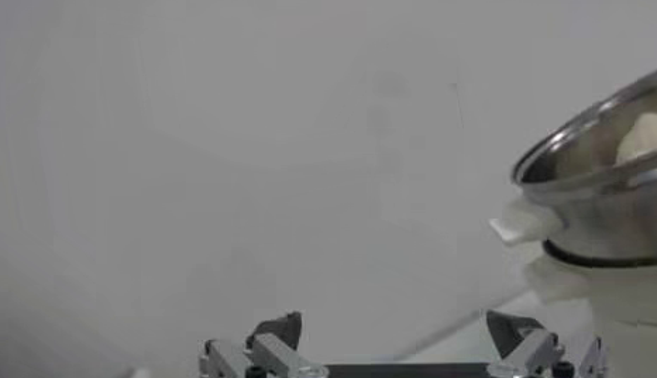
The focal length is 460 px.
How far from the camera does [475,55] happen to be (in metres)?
0.659

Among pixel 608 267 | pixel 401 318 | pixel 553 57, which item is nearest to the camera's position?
pixel 608 267

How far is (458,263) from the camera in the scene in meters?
0.693

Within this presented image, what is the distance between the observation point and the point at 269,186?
71.5cm

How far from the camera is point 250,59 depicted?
698 millimetres

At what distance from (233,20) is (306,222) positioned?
31.2 centimetres

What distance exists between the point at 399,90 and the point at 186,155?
1.097 ft

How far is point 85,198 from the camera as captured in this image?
75.3cm

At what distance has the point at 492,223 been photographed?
16.12 inches

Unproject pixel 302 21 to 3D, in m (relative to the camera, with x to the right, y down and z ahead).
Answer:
(-0.036, -0.239, 0.684)

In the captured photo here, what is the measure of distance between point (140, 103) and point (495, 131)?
531 millimetres

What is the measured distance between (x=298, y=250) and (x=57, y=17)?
0.492 metres

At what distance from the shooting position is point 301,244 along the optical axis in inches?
28.31

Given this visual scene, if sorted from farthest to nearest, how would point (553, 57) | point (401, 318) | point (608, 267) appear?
1. point (401, 318)
2. point (553, 57)
3. point (608, 267)

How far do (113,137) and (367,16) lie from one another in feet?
1.383

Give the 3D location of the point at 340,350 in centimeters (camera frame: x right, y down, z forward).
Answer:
(2.0, 25.7, 72.9)

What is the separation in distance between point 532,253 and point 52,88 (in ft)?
2.516

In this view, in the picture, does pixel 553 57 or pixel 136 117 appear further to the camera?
pixel 136 117

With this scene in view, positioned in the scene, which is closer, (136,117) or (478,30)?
(478,30)

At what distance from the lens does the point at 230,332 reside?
0.748m

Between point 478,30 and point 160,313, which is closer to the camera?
point 478,30

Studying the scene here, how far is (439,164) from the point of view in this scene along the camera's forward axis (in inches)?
26.86

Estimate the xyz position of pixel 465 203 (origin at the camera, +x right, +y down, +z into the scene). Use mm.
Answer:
(208, 22, 683)
